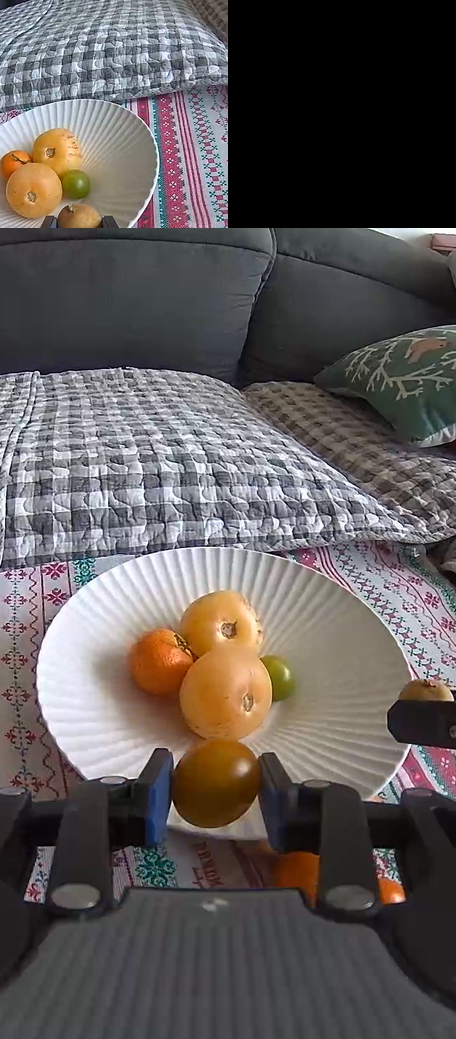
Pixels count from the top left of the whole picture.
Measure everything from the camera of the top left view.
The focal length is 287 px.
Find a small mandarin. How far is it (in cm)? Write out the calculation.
Position in the image: (14, 161)
Edge pixels: (0, 172), (26, 152)
Apparent size = sqrt((26 - 0)^2 + (172 - 152)^2) = 33 px
True size ≈ 3.4 cm
Depth = focal length * true size / apparent size = 287 * 3.4 / 33 = 29.6 cm
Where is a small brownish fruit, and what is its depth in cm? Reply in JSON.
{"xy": [79, 225], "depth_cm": 13.3}
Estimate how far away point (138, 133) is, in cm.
26.8
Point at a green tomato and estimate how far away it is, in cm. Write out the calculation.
Position in the image: (75, 184)
Edge pixels: (62, 187), (90, 182)
Apparent size = sqrt((90 - 62)^2 + (187 - 182)^2) = 28 px
True size ≈ 2.6 cm
Depth = focal length * true size / apparent size = 287 * 2.6 / 28 = 26.7 cm
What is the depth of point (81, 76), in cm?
38.1
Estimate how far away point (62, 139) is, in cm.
27.9
